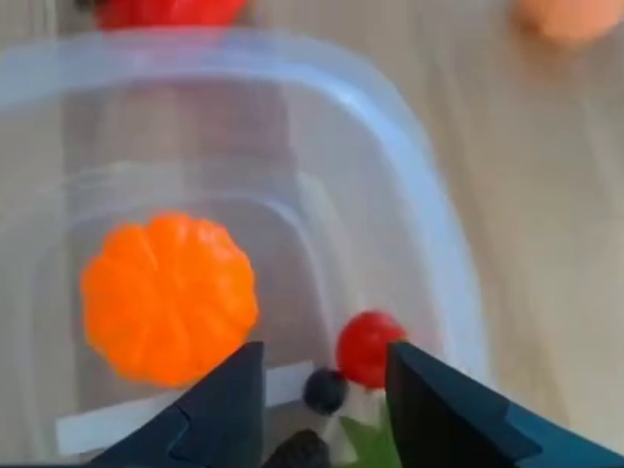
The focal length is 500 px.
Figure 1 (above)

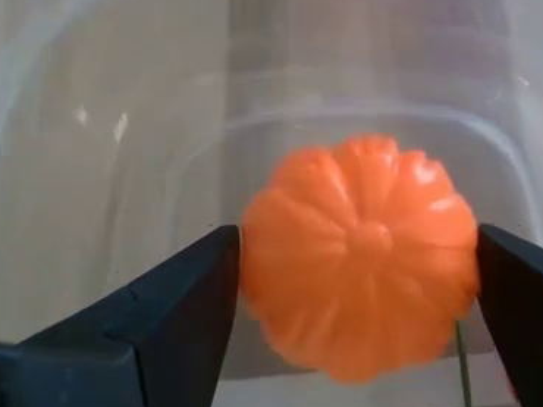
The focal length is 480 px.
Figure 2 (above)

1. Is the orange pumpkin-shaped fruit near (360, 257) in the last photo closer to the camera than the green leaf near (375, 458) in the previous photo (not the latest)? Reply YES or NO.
YES
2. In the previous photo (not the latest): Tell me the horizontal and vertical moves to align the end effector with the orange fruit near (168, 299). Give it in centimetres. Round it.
left: 4 and up: 0
